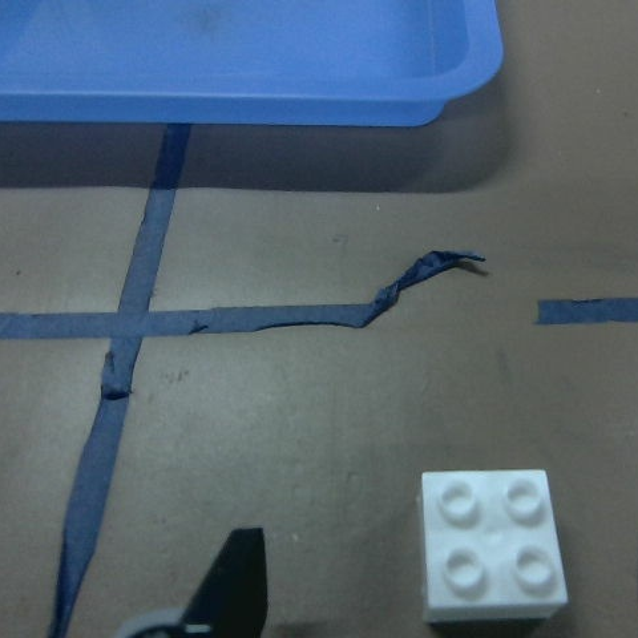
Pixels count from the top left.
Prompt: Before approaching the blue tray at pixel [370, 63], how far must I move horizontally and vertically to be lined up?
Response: Left: 2.8 cm, up: 16.3 cm

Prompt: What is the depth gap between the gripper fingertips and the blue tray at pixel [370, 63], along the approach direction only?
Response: 14.9 cm

